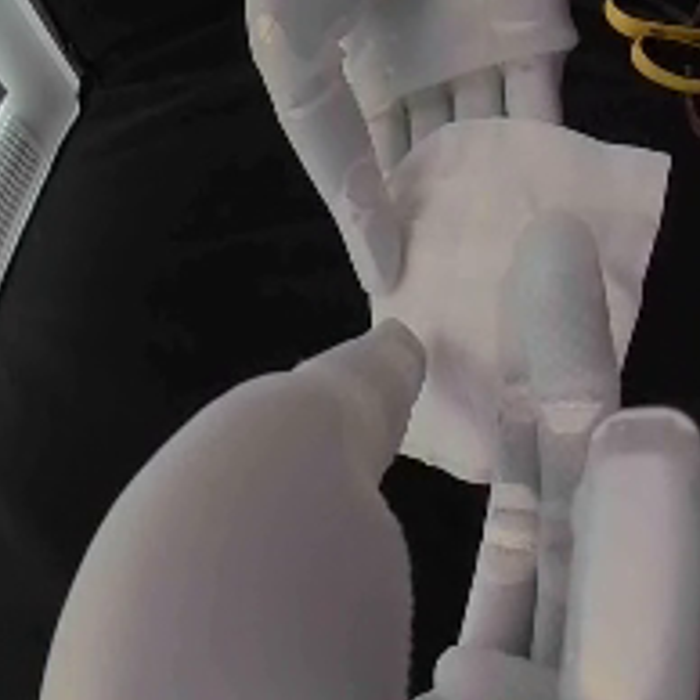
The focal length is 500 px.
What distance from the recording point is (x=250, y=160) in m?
0.941

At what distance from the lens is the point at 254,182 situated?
3.005 feet

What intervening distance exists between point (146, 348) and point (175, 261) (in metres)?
0.143

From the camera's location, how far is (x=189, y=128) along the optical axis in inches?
41.34

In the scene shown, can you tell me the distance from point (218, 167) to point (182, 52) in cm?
43.3

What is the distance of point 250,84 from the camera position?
3.379ft

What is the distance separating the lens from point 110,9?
44.87 inches

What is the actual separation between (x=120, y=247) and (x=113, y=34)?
0.588 metres

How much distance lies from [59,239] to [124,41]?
1.582ft

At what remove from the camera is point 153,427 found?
2.585 ft

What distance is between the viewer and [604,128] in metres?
0.698

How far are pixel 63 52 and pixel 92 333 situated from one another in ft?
2.530

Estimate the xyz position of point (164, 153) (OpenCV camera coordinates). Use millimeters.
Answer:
(-420, -354, 1048)

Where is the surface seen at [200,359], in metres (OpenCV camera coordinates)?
(-0.249, 0.008, 0.805)

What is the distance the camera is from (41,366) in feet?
3.089

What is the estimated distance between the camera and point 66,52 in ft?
3.991

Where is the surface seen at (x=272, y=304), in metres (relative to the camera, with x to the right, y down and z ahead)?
(-0.126, -0.059, 0.796)

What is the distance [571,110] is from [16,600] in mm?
1206
